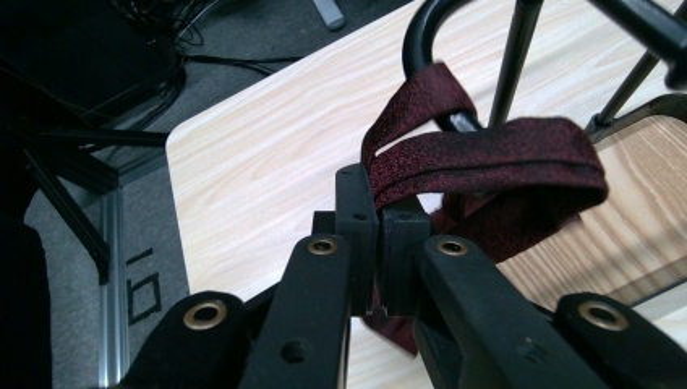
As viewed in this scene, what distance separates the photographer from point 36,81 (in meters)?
1.03

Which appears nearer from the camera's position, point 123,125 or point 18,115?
point 18,115

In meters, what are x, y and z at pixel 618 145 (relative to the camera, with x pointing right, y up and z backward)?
(0.188, 0.034, -0.238)

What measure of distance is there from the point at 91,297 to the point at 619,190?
1282 millimetres

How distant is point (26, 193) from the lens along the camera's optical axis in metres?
1.08

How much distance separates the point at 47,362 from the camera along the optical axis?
3.224 feet

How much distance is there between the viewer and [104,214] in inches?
45.39

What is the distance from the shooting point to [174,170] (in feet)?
1.16

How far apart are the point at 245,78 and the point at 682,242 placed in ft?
4.11

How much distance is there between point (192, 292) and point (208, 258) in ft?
0.10

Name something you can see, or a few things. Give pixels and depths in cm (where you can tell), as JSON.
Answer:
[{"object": "rack", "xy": [422, 41], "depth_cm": 9.1}, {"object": "bow tie", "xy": [501, 153]}]

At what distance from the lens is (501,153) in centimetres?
8.5

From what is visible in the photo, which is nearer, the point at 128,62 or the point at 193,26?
the point at 128,62

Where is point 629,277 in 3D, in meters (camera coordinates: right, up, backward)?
(0.170, -0.049, -0.207)

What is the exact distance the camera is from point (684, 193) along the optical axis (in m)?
0.22

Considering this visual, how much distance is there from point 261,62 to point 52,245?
0.94 metres

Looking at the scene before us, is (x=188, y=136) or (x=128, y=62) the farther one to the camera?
(x=128, y=62)

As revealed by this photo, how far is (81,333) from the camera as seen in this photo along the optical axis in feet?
3.30
